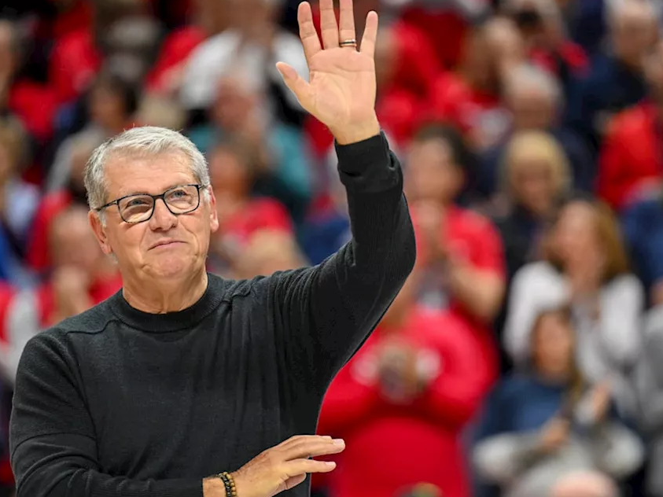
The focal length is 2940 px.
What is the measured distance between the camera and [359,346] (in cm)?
519

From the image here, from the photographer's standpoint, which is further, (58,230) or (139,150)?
(58,230)

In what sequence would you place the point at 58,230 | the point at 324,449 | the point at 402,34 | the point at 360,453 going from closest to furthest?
the point at 324,449 < the point at 360,453 < the point at 58,230 < the point at 402,34

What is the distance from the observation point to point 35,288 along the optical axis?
14.1m

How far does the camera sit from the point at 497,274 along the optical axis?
12.9 metres

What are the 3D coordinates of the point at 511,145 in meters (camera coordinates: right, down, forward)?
(0.86, -0.49, 13.96)

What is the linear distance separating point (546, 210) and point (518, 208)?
0.63 feet

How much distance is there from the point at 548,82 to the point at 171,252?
10.1 meters

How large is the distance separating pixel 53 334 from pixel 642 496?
7.50 meters

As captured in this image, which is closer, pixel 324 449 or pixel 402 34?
pixel 324 449

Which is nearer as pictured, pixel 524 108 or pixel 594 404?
pixel 594 404

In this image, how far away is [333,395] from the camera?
11.6 meters

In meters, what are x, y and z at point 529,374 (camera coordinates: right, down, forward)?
(0.80, 0.51, 11.87)

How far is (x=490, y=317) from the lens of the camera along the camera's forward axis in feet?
41.4

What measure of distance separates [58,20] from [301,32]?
45.8 feet

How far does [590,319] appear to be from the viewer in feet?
41.0

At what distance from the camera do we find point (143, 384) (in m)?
4.91

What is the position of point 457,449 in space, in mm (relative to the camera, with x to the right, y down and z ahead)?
(500, 798, 11673)

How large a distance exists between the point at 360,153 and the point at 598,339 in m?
7.83

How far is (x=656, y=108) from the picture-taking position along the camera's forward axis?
1505cm

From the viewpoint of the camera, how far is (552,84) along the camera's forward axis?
50.2 ft

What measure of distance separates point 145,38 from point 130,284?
462 inches

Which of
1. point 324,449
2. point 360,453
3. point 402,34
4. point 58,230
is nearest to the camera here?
point 324,449
